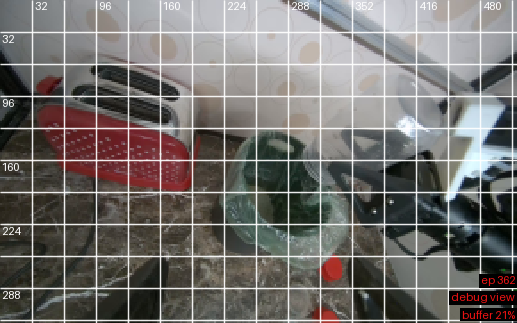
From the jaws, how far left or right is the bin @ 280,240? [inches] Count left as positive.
-1.4
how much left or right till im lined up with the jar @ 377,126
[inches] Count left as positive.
-4.2
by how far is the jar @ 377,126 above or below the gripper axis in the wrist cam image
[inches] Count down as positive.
-1.7
